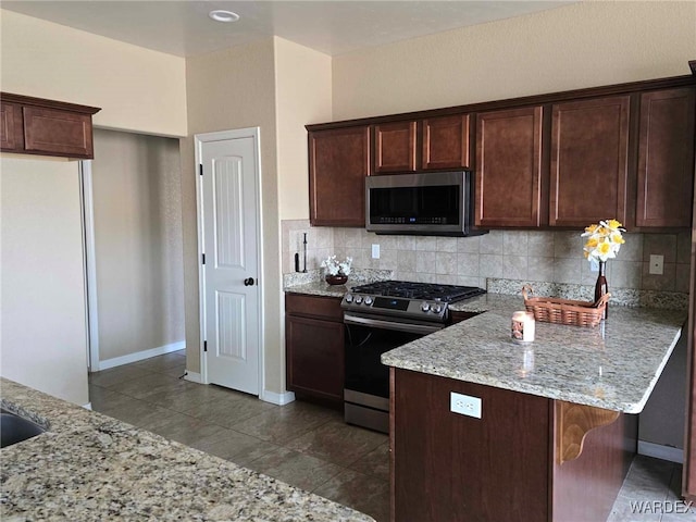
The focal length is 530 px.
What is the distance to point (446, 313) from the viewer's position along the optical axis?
3.26 m

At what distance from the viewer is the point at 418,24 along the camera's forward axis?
12.2ft

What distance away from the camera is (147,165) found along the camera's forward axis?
5348 millimetres

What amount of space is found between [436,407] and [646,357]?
0.87m

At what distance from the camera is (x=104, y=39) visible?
3904 millimetres

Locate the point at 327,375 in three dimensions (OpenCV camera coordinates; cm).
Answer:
(-15, 84, 391)

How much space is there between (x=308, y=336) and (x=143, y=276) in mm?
2296

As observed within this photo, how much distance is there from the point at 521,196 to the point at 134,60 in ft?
10.1

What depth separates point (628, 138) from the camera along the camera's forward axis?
2893 mm

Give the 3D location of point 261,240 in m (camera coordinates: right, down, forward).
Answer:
(-0.67, -0.16, 4.14)

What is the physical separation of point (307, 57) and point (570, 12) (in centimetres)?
194

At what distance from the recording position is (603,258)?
2.79 m

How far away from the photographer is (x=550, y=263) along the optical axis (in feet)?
11.4

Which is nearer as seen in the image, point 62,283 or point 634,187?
point 634,187

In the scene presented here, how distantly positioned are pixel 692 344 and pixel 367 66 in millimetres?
3007

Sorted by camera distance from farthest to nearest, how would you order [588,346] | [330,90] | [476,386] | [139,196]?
[139,196] → [330,90] → [588,346] → [476,386]

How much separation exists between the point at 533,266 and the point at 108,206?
3873 millimetres

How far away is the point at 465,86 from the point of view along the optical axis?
3805mm

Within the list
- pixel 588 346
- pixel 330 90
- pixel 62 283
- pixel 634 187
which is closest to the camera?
pixel 588 346

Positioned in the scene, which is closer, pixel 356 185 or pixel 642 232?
pixel 642 232

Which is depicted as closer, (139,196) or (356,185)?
(356,185)

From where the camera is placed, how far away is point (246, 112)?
13.6ft

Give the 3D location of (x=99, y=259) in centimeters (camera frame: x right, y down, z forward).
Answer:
(-234, -2, 502)
